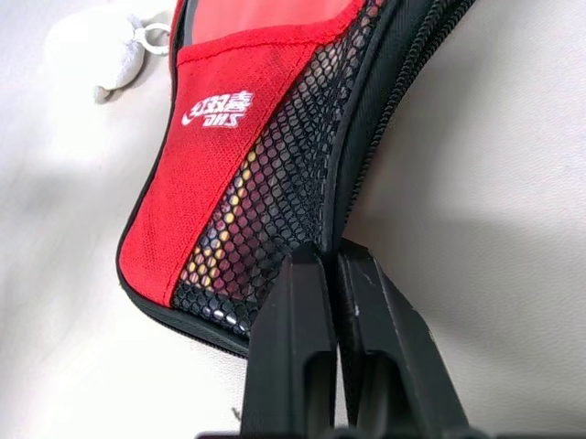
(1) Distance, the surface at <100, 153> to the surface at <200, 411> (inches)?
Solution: approx 7 inches
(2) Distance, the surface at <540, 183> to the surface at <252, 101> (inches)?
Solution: Somewhere around 4 inches.
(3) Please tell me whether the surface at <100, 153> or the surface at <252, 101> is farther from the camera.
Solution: That's the surface at <100, 153>.
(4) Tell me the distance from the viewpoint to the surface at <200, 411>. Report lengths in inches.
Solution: Its depth is about 5 inches.
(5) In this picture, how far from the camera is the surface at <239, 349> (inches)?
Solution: About 4 inches from the camera.
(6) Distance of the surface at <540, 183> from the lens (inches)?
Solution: Somewhere near 4 inches.
